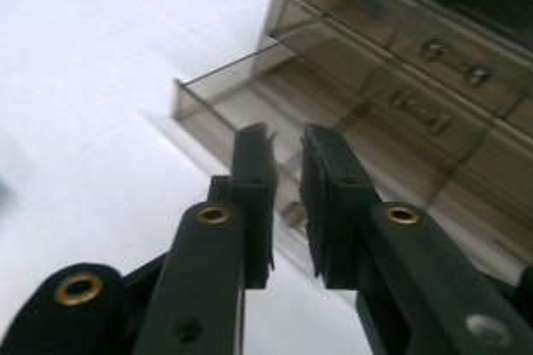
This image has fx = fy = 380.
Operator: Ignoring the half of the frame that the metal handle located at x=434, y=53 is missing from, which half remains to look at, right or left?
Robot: Right
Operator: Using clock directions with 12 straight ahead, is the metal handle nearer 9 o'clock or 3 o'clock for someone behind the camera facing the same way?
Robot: 3 o'clock
